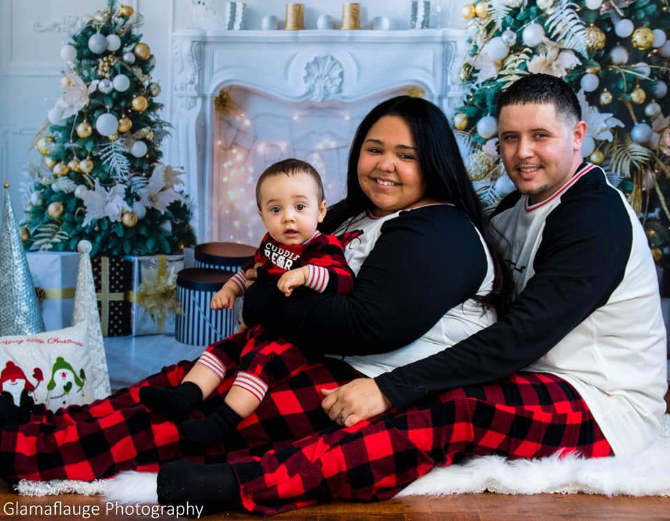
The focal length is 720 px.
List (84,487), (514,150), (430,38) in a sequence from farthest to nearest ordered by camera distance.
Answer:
(430,38)
(514,150)
(84,487)

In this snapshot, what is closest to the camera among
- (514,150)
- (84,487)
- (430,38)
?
(84,487)

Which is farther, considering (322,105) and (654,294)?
(322,105)

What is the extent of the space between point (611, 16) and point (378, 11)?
1.00m

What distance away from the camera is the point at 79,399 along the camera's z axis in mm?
2363

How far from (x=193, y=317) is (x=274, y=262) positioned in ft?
4.51

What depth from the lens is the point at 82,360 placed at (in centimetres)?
239

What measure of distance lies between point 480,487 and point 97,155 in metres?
2.25

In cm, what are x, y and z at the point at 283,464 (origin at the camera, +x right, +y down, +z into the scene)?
(-11, 44, 157)

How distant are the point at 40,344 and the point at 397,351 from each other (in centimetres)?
121

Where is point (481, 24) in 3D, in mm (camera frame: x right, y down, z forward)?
(619, -993, 3031)

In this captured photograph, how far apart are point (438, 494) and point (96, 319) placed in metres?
1.47

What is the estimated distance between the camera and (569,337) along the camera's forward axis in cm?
183

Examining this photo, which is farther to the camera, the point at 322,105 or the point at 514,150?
the point at 322,105

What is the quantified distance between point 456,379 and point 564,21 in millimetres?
1998

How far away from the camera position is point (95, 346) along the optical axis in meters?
2.54

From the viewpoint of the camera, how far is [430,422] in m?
1.66

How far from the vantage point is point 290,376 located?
5.82ft

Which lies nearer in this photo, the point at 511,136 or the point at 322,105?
the point at 511,136

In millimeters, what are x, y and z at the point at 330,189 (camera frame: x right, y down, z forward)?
(-20, -320, 3240)

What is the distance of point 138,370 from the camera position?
10.2 feet

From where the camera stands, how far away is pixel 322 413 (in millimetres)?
1755

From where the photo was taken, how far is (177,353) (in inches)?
126
